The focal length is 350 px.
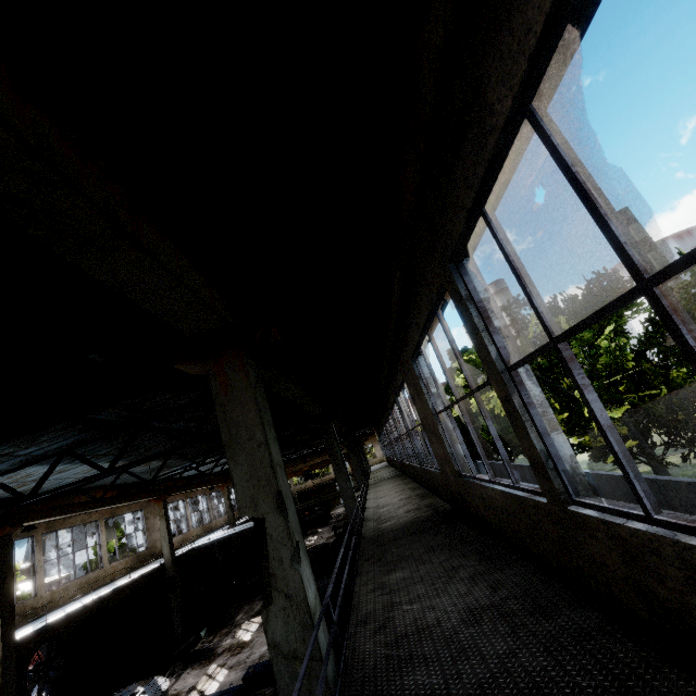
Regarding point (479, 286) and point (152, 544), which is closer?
point (479, 286)

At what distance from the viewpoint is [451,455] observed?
718 cm

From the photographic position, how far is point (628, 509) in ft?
8.09

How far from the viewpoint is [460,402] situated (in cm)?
561

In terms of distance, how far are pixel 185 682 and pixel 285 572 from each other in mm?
16815

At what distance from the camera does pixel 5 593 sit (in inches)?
470

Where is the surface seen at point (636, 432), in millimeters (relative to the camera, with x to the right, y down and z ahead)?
(11778, 3438, 14195)

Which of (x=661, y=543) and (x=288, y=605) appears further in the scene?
(x=288, y=605)

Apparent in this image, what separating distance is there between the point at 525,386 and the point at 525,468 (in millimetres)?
14512

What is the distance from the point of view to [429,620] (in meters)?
3.96

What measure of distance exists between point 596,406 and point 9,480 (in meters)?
19.3

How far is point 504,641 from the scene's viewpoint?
316 centimetres

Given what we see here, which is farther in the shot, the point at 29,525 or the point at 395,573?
the point at 29,525

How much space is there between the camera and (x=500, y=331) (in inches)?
144

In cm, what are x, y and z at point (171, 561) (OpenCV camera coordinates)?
(-1058, 1279, 2083)

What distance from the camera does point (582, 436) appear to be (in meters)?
14.2

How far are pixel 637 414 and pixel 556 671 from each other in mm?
13986

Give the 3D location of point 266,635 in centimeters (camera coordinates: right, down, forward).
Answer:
(-76, 271, 328)

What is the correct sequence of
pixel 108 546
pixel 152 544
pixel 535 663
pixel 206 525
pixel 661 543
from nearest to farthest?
pixel 661 543, pixel 535 663, pixel 152 544, pixel 206 525, pixel 108 546

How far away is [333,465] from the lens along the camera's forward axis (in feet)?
40.2

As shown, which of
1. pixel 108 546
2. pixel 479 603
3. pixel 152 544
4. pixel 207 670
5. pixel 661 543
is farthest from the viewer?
pixel 108 546

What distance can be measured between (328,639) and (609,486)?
10.2 meters

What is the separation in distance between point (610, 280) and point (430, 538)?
1410cm
